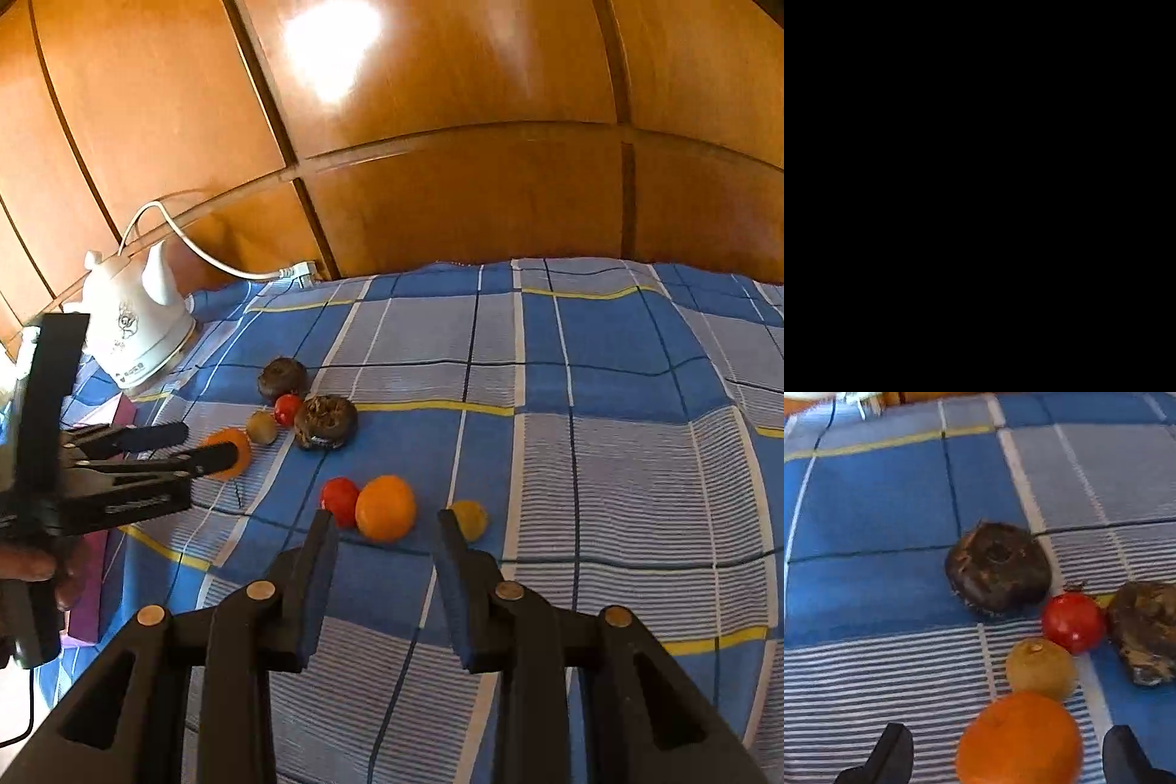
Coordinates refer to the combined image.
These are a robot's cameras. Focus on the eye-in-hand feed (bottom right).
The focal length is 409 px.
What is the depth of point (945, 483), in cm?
23.1
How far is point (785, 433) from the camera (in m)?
0.27
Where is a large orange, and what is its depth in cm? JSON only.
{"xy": [1021, 754], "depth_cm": 11.6}
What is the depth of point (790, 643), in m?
0.17
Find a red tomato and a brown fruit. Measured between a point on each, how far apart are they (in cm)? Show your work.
Red tomato: at (1074, 621), depth ≈ 15.9 cm
Brown fruit: at (1040, 669), depth ≈ 14.6 cm
Difference across the image ≈ 2.3 cm
Depth difference = 15.9 - 14.6 = 1.3 cm
Distance = √(difference across the image² + depth difference²) = √(2.3² + 1.3²) = 2.6 cm
